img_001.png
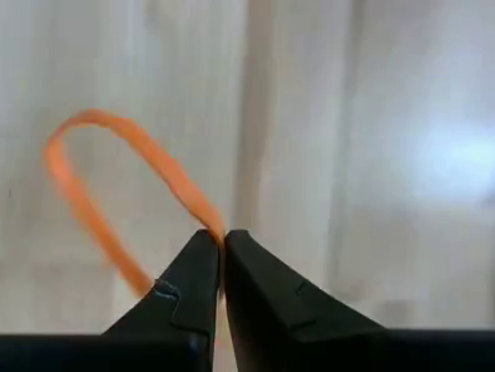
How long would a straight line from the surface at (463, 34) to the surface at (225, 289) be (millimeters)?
Just about 157 mm.
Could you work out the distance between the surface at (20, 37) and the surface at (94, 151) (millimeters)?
Close to 44 mm.
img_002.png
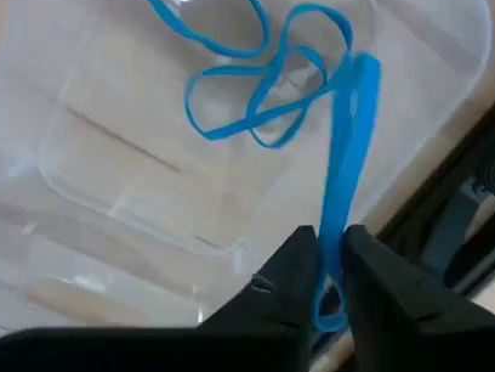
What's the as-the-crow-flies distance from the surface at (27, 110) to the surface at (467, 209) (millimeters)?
That's roughly 243 mm.
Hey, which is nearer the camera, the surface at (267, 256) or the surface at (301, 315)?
The surface at (301, 315) is the nearer one.
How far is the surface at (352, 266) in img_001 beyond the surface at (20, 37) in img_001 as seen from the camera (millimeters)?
The surface at (352, 266) in img_001 is 53 mm farther back.
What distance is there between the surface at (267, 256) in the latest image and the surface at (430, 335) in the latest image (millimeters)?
About 205 mm apart.
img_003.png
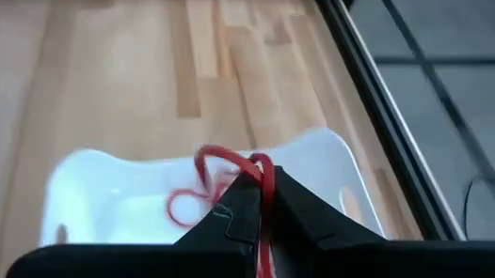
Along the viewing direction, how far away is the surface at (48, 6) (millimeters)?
356 mm or so.
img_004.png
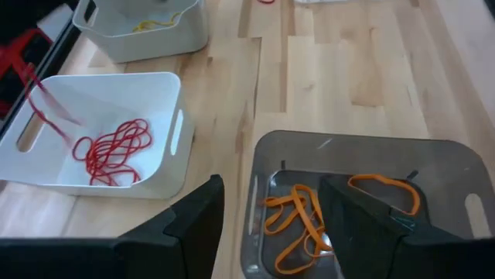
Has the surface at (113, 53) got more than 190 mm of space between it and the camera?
yep
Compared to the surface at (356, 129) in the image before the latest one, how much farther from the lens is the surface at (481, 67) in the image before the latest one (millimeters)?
It's 1459 mm deeper.
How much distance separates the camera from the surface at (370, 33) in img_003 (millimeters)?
Roughly 1790 mm.
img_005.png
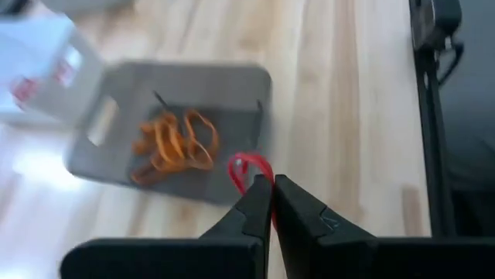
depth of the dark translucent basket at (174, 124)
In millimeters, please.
The dark translucent basket at (174, 124) sits about 323 mm away.
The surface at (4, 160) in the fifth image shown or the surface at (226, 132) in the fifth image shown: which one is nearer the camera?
That's the surface at (226, 132) in the fifth image shown.
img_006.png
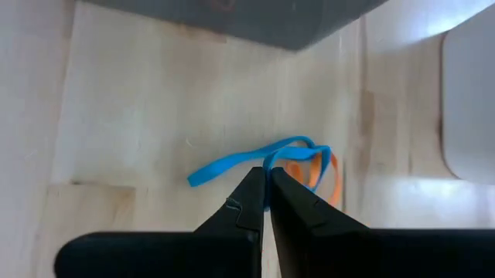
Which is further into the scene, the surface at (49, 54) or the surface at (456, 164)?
It's the surface at (456, 164).
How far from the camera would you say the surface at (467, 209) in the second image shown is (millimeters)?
Estimated at 209 mm.
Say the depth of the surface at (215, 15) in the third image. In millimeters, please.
389 mm.
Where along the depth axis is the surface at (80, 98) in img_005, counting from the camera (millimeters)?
Close to 359 mm.
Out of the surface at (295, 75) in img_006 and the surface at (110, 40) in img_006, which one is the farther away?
The surface at (295, 75) in img_006 is the more distant one.
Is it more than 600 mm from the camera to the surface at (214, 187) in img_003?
nope
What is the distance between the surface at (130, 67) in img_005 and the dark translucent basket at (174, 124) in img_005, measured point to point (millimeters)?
83 mm or so.
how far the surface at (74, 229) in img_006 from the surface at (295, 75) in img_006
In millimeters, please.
158 mm or so.
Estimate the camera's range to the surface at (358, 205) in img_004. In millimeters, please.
75 mm, roughly.
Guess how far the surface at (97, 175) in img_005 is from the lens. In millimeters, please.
266 mm or so.
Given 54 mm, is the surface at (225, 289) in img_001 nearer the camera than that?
nope
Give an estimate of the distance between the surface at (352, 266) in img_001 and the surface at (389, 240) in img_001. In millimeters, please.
Somewhere around 20 mm.
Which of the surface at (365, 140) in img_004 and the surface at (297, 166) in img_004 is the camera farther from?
The surface at (297, 166) in img_004 is more distant.
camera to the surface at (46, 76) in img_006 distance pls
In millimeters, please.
136 mm.
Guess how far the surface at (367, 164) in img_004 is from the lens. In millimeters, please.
It's roughly 270 mm from the lens.
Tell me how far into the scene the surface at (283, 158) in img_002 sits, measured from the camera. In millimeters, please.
I'd say 220 mm.
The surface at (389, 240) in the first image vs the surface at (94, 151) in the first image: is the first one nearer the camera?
nope
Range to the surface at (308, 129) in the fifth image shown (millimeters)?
298 mm or so.
